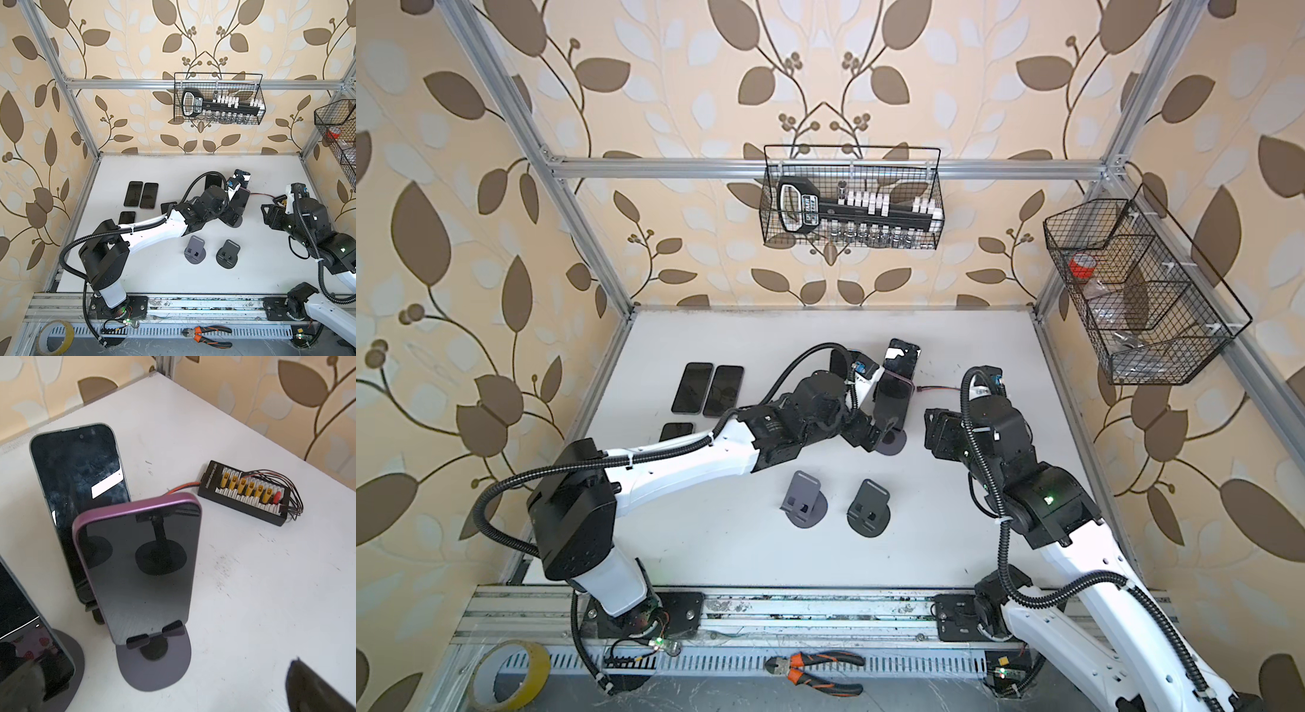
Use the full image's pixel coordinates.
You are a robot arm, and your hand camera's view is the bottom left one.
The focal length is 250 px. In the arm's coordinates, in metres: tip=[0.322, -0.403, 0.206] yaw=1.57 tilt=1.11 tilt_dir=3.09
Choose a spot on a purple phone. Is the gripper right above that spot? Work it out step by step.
Purple phone: pixel (142, 574)
Spot straight below the gripper: (147, 707)
Gap right in the image ≈ -0.011 m
Gap up in the image ≈ 0.061 m
Image right, in the arm's axes = (cos(yaw), sin(yaw)) = (cos(1.57), sin(1.57)) = (0.001, 1.000)
Image up, in the arm's axes = (-sin(yaw), cos(yaw)) = (-1.000, 0.001)
Move = gap right * image right + gap up * image up = -0.011 * (0.001, 1.000) + 0.061 * (-1.000, 0.001) = (-0.061, -0.011) m
Goal = tip + move = (0.322, -0.403) + (-0.061, -0.011) = (0.261, -0.414) m
Length of the move = sqrt((-0.061)^2 + (-0.011)^2) = 0.062 m
Lined up (within 0.02 m)? 0.062 >= 0.02, so no
